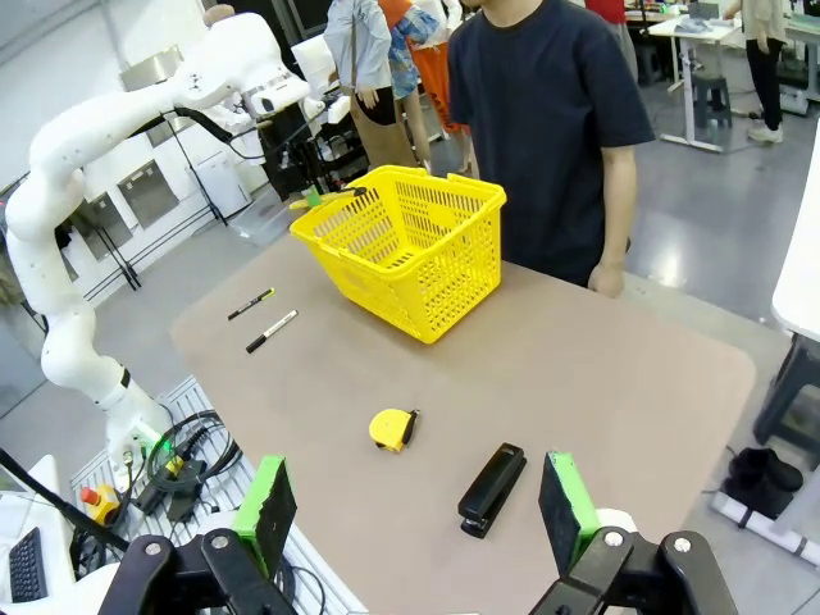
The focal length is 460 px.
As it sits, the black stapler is 0.05 meters tall.
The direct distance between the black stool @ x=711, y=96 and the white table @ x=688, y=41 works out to 0.85 meters.
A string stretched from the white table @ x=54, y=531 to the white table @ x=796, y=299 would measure 1.63 meters.
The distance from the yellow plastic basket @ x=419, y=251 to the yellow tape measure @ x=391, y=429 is 0.46 meters.
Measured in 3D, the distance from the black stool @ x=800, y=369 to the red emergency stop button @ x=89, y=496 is 1.89 meters.
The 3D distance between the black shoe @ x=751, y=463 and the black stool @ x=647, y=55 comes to 4.33 meters.
